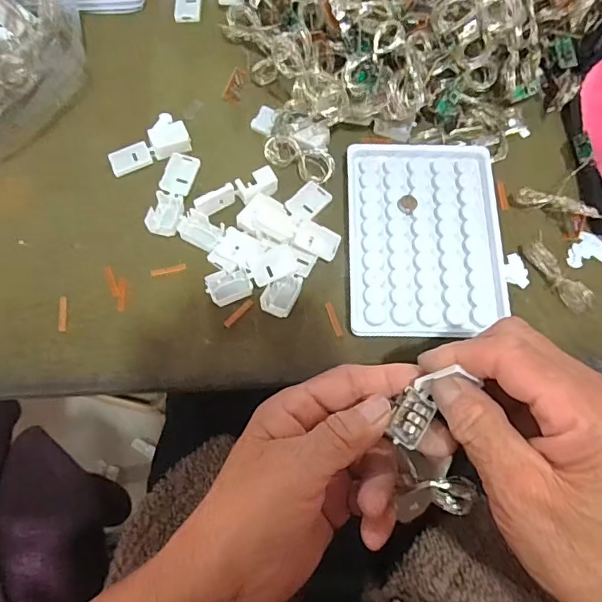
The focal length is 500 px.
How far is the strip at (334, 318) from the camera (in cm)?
30.6
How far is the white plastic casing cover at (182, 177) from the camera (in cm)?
33.3
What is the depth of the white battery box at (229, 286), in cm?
30.8
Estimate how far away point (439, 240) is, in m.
0.31
